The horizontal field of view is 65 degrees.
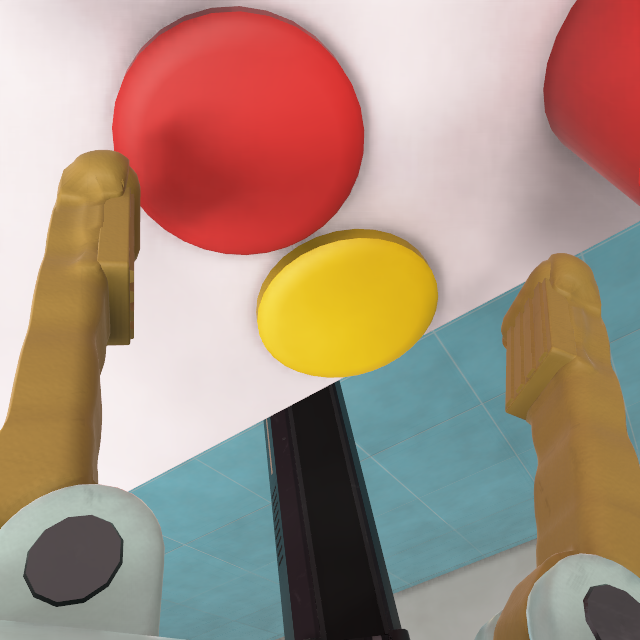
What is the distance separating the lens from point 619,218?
0.640 feet

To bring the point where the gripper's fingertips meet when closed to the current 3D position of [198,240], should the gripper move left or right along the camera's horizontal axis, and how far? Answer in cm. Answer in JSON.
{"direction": "left", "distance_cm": 4.4}

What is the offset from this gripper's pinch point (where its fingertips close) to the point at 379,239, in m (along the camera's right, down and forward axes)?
(0.016, -0.010, 0.041)

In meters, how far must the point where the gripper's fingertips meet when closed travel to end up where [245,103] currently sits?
0.047

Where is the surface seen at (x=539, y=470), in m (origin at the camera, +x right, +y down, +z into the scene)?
(0.043, 0.030, 0.099)

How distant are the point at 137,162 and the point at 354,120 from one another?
2.46 inches

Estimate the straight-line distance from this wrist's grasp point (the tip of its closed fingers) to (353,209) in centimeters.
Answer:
4.4

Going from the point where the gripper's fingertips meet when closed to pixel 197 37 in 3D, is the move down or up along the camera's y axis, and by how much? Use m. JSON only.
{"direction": "up", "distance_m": 0.051}

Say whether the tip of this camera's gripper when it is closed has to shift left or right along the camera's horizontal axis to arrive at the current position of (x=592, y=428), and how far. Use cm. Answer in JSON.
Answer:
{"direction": "right", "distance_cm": 4.5}

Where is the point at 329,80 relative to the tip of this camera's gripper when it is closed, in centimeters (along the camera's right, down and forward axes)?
(-0.2, -4.6, 0.1)

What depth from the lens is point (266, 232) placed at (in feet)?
0.535

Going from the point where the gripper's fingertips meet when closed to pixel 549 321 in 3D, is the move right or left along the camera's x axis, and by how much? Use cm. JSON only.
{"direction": "right", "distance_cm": 4.6}

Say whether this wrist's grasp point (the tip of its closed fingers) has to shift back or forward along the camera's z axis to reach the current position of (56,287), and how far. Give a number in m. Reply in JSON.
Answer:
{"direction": "back", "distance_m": 0.049}

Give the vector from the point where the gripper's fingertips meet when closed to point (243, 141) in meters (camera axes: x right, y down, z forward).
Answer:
(-0.026, -0.032, 0.008)

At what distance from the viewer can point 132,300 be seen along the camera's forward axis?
10.0 centimetres

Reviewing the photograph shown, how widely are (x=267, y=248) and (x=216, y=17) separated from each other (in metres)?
0.068

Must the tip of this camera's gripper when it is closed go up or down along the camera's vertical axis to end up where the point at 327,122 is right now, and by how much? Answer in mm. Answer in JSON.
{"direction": "up", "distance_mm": 37}

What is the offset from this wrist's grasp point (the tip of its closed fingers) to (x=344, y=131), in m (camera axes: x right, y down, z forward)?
(0.002, -0.036, 0.011)

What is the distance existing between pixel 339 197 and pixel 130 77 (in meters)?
0.067

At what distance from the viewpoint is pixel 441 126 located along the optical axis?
15.8 cm
